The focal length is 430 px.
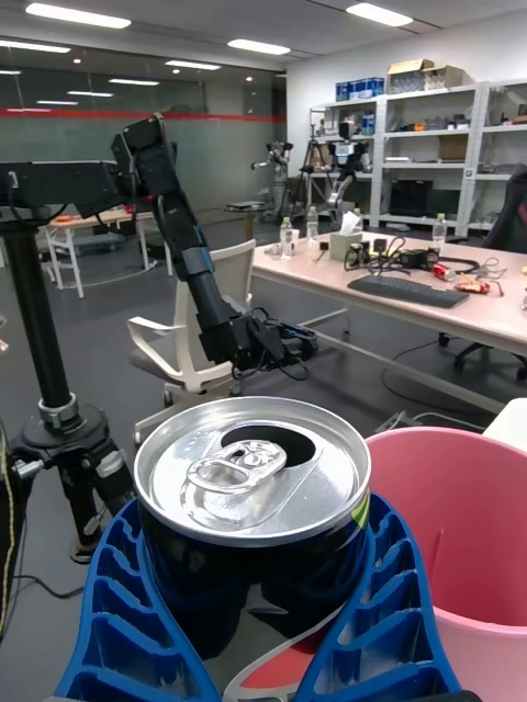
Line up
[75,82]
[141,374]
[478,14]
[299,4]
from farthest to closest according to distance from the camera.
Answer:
[75,82], [478,14], [299,4], [141,374]

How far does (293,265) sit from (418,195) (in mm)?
5583

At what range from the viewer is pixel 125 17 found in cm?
517.3

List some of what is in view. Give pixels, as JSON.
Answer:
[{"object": "can", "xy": [256, 493]}]

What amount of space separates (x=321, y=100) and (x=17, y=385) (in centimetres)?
682.3

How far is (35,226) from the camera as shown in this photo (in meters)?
0.43

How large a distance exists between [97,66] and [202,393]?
249.62 inches

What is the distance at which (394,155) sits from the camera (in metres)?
6.81

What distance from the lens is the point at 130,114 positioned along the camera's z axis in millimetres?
6463

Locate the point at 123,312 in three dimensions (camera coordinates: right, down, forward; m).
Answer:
(-1.242, -0.368, 3.871)

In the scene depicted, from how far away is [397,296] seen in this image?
63.05 inches

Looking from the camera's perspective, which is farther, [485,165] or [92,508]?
[485,165]

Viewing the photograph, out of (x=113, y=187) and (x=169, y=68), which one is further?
(x=169, y=68)

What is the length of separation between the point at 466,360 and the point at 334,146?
15.052ft

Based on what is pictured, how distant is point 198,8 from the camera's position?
5.00 metres

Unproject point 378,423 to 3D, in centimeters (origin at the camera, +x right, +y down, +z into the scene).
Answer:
(59.3, 36.1, 218.3)

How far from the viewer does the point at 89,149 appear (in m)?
6.26

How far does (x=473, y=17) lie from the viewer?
17.970 feet
